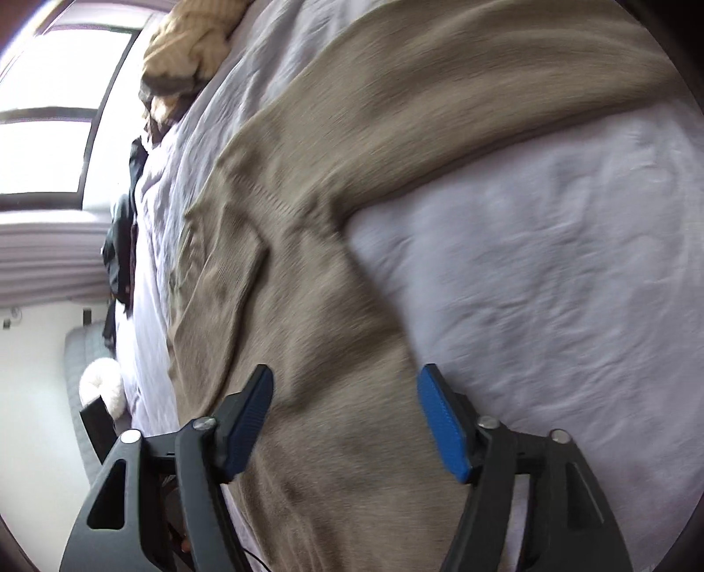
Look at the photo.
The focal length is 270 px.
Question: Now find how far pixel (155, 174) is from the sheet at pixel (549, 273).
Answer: ~73.1 centimetres.

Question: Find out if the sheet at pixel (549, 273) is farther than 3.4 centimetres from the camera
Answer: Yep.

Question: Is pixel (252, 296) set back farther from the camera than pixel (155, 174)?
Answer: Nope.

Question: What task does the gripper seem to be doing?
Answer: It seems to be handling or getting ready to fold a garment laid out on a bed.

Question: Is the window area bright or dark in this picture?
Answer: It is very bright, with the panes washed out to white.

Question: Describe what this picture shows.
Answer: A gripper with blue-padded fingers is over a brown long-sleeved knit garment spread on a pale, wrinkled sheet, with a window, curtains and some other clothes off to the left.

